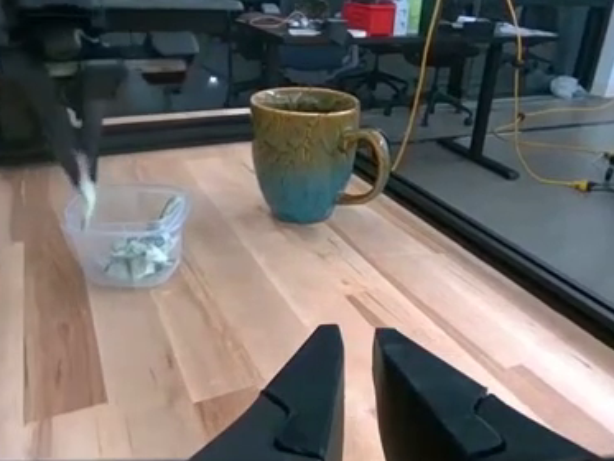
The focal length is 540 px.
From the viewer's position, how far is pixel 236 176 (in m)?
0.635

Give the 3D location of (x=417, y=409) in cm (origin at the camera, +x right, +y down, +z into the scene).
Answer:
(1.6, 2.5, 7.5)

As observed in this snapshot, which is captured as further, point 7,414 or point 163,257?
point 163,257

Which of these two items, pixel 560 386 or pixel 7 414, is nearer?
pixel 7 414

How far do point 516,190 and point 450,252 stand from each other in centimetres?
277.4

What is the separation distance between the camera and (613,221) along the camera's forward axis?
2727 mm

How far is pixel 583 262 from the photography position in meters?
2.320

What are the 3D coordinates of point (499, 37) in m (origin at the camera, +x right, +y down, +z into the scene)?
(1.074, -1.075, 3.002)

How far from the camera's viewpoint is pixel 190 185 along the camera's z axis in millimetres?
607

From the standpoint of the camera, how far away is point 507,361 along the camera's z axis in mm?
355

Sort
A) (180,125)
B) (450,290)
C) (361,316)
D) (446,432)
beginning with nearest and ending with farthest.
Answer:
(446,432), (361,316), (450,290), (180,125)

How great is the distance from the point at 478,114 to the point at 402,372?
11.670 feet

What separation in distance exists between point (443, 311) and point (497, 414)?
34.8cm

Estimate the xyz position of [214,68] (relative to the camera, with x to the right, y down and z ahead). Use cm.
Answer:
(-55.0, -97.0, 325.5)

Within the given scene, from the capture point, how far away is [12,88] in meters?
0.342

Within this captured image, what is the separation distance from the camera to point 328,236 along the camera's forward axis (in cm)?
50.8

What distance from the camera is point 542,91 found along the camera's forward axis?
4691mm

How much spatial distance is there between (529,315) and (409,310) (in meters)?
0.092

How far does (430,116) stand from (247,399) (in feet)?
12.534

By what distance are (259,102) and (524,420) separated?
18.79 inches

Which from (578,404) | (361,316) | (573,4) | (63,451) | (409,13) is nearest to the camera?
(63,451)

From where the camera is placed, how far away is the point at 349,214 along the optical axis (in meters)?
0.552

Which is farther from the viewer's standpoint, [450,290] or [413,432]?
[450,290]
